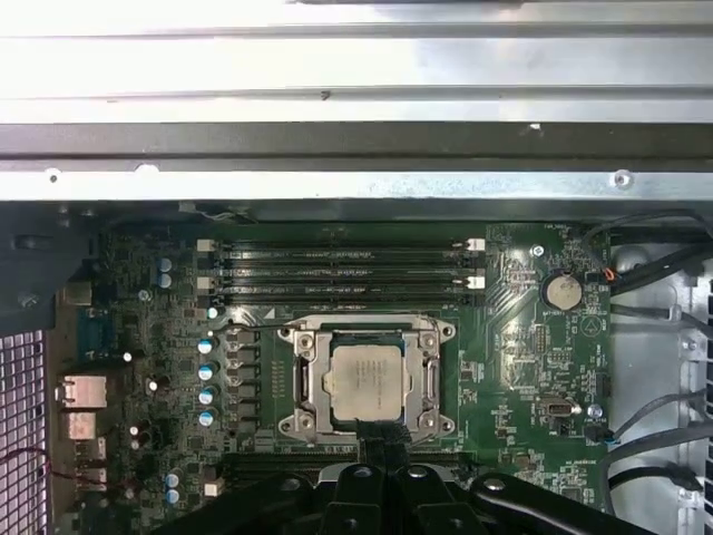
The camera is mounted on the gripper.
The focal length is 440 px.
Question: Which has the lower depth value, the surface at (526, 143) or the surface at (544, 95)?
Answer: Of the surface at (526, 143) and the surface at (544, 95), the camera is closer to the surface at (526, 143).

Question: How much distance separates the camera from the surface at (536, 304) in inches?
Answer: In camera coordinates, the surface at (536, 304) has a depth of 10.3 inches.

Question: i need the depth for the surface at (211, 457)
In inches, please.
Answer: The distance from the camera to the surface at (211, 457) is 10.3 inches.

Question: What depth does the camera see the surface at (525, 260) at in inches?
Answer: Relative to the camera, the surface at (525, 260) sits at a depth of 10.3 inches.

